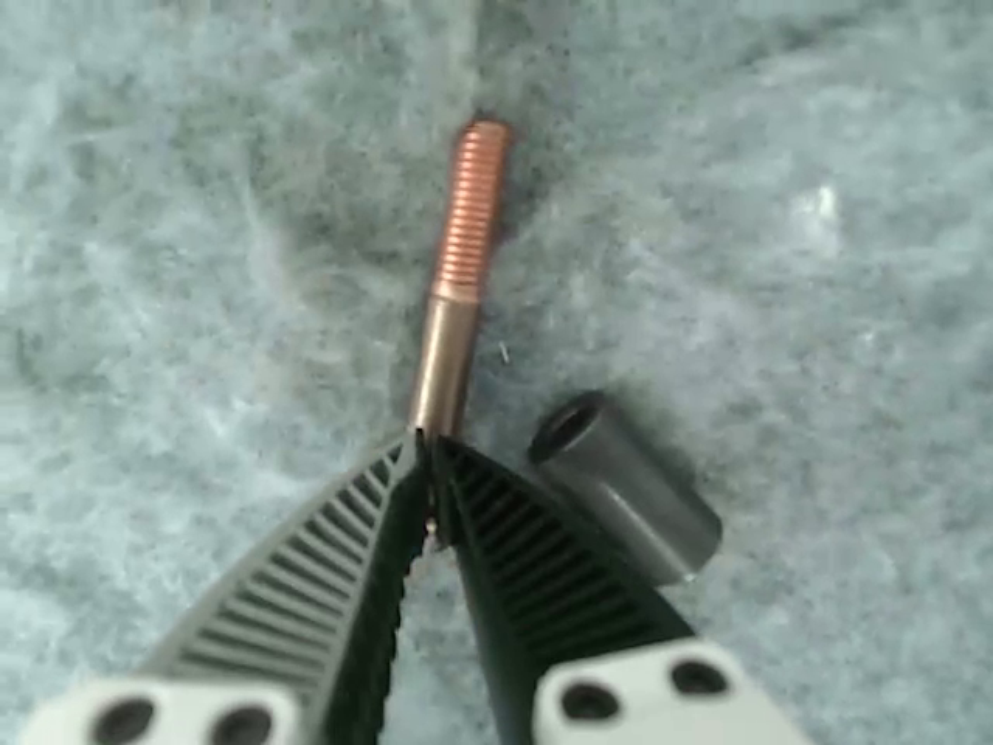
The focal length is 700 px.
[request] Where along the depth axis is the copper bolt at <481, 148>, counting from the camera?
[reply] 11cm
